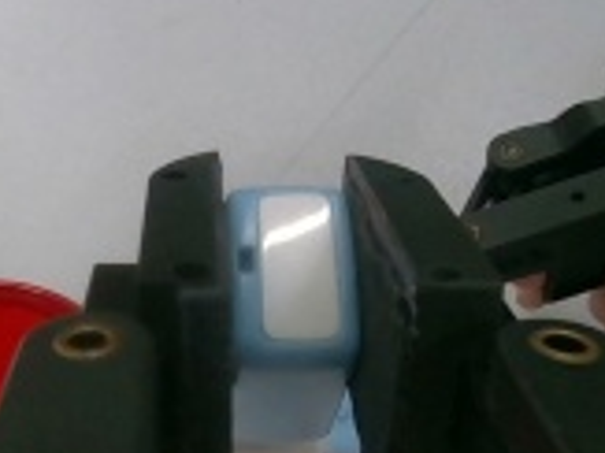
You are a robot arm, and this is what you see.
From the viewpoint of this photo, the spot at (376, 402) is 9 cm away.
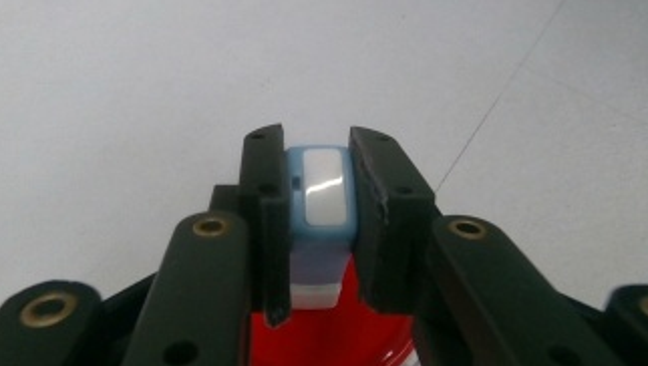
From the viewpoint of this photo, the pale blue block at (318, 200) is 10 cm away.
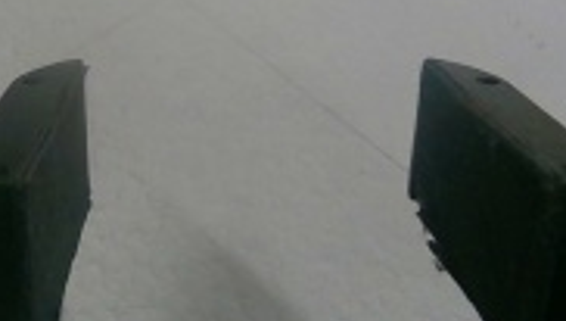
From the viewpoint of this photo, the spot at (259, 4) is 18 cm away.
